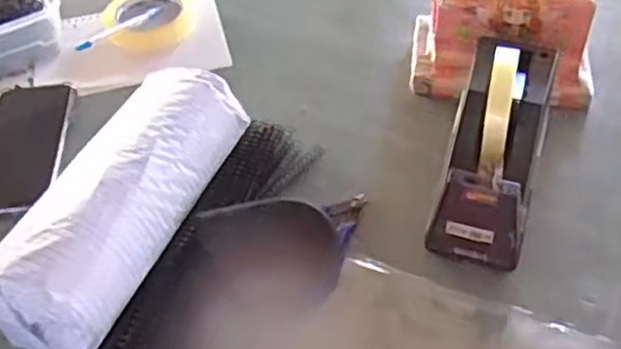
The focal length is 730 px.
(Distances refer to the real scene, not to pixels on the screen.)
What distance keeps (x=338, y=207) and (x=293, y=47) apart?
0.267m

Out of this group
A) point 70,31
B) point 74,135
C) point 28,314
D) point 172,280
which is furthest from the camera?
point 70,31

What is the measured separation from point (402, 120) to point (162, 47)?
0.299 metres

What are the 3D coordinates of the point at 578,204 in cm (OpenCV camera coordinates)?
(24.5, 2.6, 66.4)

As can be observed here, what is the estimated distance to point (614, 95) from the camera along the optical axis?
77.4 centimetres

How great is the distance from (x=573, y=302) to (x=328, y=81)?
0.350 meters

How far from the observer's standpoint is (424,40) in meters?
0.806

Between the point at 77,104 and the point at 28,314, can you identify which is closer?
the point at 28,314

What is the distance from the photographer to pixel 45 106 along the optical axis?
77.8cm

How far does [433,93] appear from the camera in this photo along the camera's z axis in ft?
2.531

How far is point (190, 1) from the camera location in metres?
0.902

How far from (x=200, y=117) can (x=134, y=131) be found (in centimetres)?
5.8

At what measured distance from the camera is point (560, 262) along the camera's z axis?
622mm

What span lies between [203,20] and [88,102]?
0.587 feet

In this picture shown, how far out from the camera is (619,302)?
0.592m

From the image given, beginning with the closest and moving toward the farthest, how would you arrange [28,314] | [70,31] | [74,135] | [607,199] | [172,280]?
[28,314] → [172,280] → [607,199] → [74,135] → [70,31]

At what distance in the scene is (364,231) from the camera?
0.658 metres

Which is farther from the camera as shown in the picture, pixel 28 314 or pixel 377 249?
pixel 377 249

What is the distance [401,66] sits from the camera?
79.7cm

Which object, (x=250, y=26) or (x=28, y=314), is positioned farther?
(x=250, y=26)

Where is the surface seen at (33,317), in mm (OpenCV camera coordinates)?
(-195, 99, 540)

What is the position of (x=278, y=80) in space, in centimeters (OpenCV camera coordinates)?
(-3.4, -10.4, 79.0)

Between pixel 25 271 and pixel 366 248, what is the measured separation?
0.271 metres
